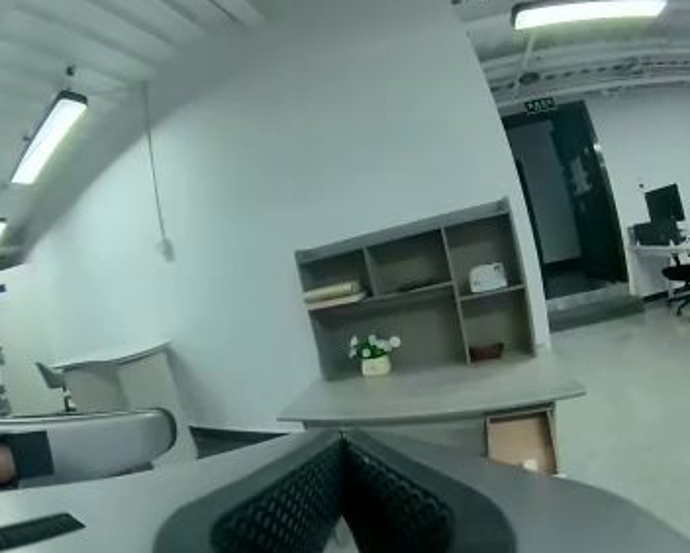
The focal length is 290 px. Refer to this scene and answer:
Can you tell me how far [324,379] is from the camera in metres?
1.275

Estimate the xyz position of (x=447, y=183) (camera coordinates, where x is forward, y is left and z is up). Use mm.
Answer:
(1140, -420, 382)

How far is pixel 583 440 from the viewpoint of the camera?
112.4 centimetres

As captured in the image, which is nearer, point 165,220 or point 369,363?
point 369,363

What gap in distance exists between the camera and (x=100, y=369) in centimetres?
138.4

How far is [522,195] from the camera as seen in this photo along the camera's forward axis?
104.6cm

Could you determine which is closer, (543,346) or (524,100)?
(543,346)

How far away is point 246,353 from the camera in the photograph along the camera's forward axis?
154.9 cm

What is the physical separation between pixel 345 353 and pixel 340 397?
292 mm

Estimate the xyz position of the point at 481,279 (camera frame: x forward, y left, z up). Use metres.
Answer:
(1.044, -0.509, -0.011)

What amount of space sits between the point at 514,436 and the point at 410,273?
2.373ft

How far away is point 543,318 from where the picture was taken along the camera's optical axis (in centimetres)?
104.8

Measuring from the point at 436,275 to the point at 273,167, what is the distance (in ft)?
3.077

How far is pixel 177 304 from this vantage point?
171.3 centimetres

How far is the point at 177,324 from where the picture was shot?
1.730m

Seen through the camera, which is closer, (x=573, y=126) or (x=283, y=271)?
(x=283, y=271)

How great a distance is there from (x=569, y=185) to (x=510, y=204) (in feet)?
11.990

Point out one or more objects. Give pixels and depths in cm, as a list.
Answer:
- small plant (369,351): 119.0 cm
- desk (434,399): 88.5 cm
